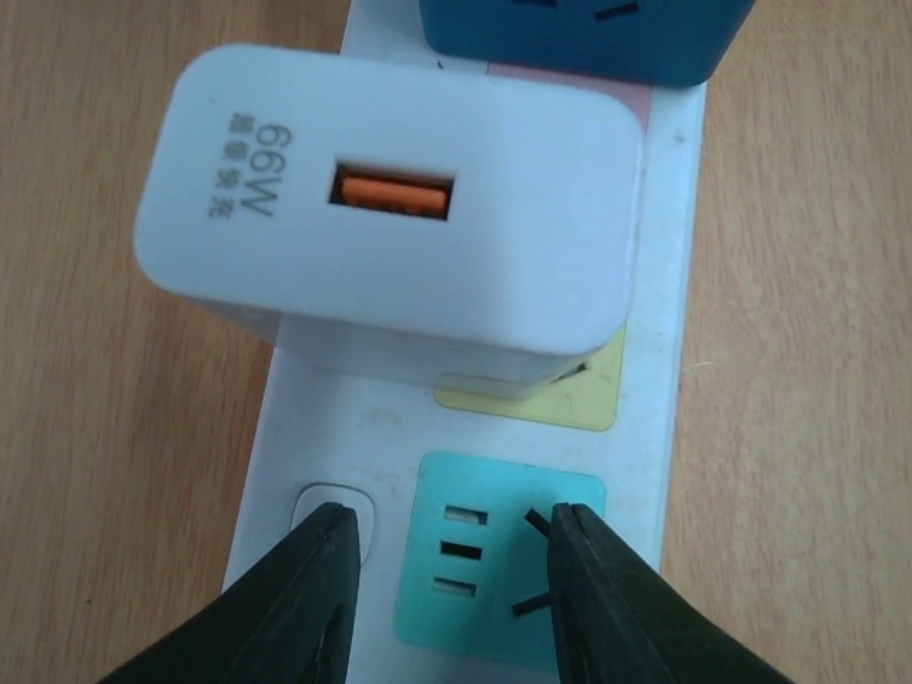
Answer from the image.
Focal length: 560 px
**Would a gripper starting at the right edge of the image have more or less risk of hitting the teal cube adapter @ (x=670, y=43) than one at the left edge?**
more

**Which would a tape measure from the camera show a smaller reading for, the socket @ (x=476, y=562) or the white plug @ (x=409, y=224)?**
the white plug

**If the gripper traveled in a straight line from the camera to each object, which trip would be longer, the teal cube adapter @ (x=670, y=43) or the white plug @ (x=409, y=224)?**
the teal cube adapter

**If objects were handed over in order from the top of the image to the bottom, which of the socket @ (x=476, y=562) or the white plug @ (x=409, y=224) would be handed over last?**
the socket

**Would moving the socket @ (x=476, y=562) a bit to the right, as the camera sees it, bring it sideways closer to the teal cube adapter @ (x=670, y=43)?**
yes

